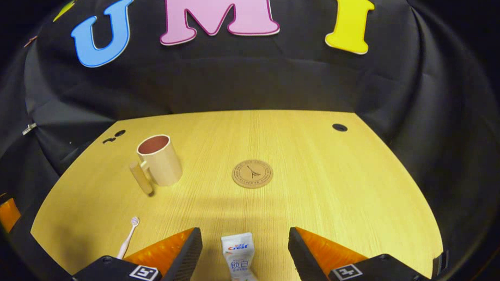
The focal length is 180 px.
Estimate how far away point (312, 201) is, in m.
0.313
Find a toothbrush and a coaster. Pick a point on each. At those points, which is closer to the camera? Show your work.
Toothbrush: pixel (129, 235), depth ≈ 25.1 cm
Coaster: pixel (251, 174), depth ≈ 39.1 cm
Comparison: 25.1 < 39.1
Closer: toothbrush
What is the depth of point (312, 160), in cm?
41.7
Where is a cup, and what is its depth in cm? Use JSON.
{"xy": [159, 160], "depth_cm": 32.7}
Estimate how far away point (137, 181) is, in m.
0.297
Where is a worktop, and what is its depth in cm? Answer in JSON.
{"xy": [330, 199], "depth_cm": 31.2}
